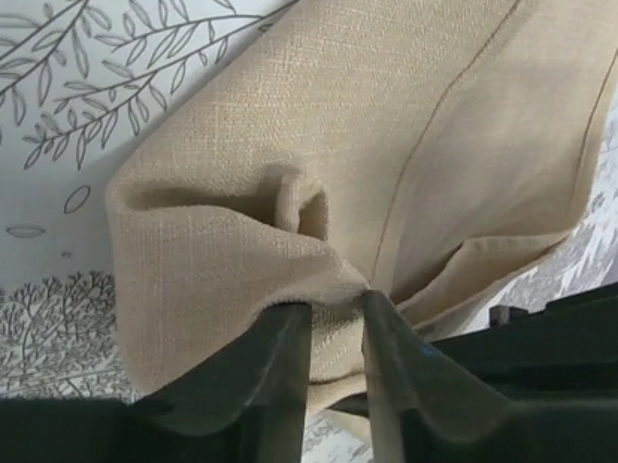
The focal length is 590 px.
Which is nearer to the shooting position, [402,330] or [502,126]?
[402,330]

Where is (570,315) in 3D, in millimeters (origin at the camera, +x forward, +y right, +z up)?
(193, 89, -29)

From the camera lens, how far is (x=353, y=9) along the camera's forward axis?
142 millimetres

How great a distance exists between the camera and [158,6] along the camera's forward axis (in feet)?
0.394

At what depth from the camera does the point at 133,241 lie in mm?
133

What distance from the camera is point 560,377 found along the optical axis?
0.191 m

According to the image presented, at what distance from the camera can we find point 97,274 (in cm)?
14.7

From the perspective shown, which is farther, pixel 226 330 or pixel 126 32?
pixel 226 330

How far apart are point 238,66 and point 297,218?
44mm

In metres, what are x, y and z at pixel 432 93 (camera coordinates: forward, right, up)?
(0.184, 0.039, 0.044)

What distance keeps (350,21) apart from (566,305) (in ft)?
0.447

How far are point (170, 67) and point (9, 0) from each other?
0.035m

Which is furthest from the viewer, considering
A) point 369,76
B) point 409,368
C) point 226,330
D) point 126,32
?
point 369,76

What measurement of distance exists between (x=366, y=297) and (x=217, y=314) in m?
0.035

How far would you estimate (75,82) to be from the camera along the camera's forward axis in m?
0.117

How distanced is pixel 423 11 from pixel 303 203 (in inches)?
2.40

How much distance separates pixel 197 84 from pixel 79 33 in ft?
0.099

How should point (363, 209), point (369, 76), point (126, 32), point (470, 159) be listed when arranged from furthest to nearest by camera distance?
1. point (470, 159)
2. point (363, 209)
3. point (369, 76)
4. point (126, 32)

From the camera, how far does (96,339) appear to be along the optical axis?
0.520ft

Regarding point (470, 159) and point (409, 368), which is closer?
point (409, 368)

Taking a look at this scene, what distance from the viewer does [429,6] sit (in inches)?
6.08

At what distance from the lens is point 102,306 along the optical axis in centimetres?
15.3

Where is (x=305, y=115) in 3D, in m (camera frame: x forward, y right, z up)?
(0.153, -0.001, 0.030)
